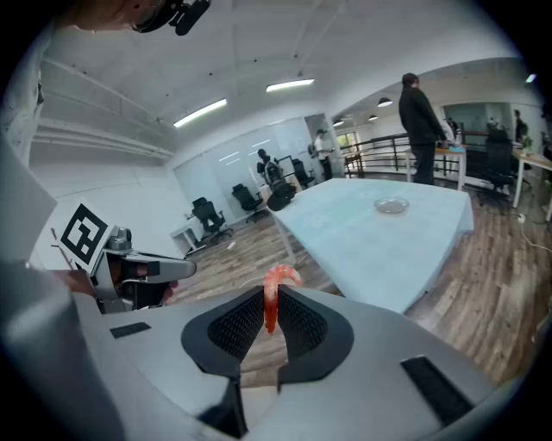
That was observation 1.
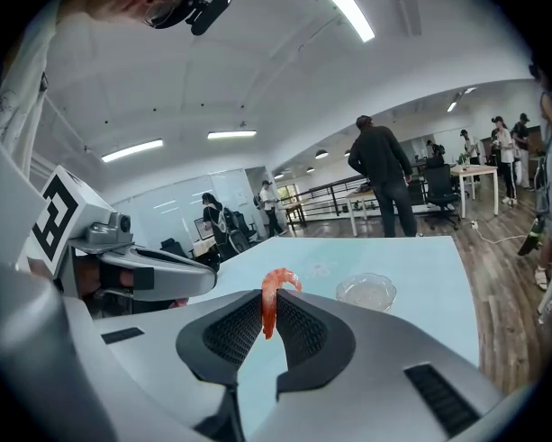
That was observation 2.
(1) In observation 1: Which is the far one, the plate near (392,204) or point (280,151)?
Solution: point (280,151)
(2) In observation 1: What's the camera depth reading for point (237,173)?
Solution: about 3.61 m
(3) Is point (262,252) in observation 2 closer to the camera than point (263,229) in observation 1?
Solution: yes
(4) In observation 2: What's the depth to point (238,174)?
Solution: about 3.86 m
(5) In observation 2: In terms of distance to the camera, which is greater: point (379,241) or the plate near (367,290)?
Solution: point (379,241)
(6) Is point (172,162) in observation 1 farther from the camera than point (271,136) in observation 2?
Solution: no
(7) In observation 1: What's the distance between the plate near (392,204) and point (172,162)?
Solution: about 4.67 m
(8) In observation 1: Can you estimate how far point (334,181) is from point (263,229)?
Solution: about 1.81 m
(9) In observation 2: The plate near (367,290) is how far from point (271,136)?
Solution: about 4.72 m
